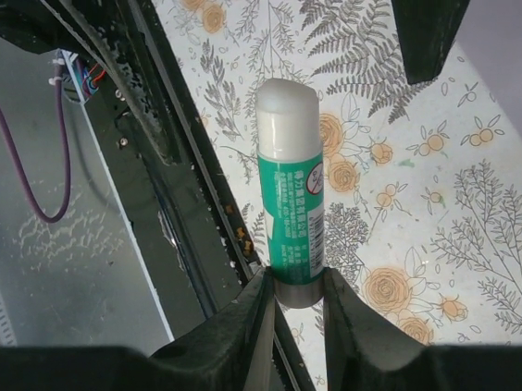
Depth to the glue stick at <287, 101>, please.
4.1 inches
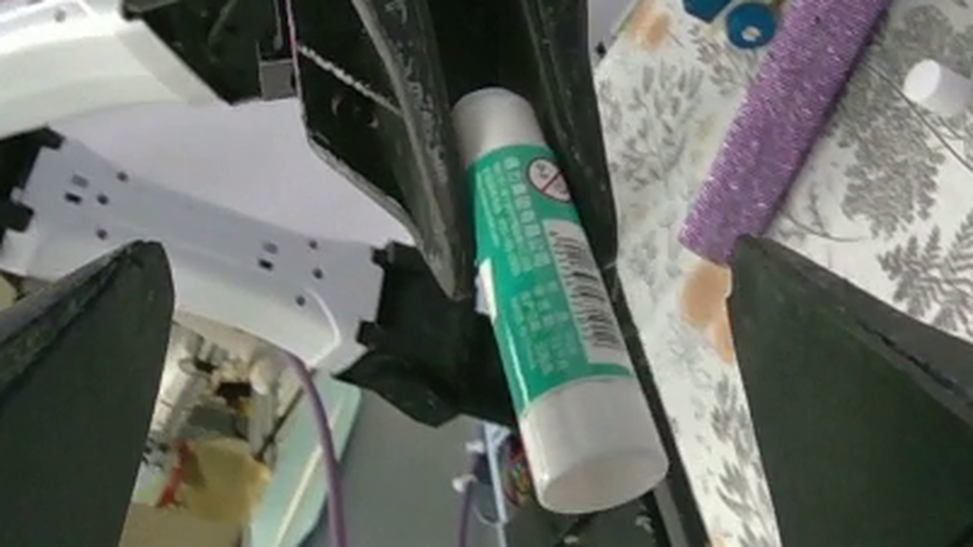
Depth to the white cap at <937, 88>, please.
17.6 inches
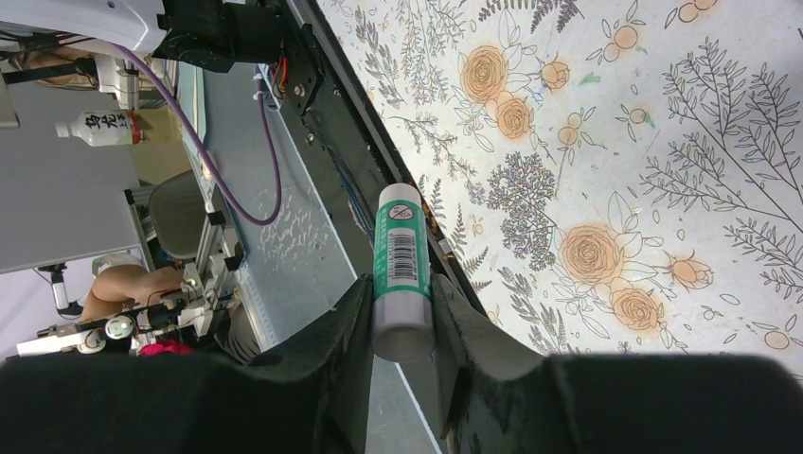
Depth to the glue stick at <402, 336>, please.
4.6 inches
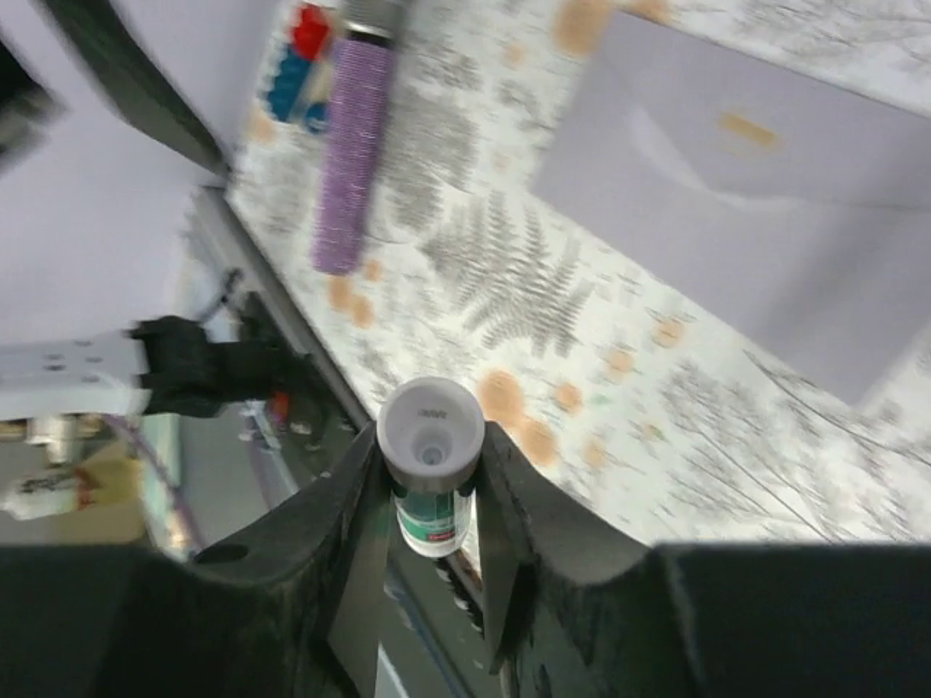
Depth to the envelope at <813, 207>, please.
10.9 inches
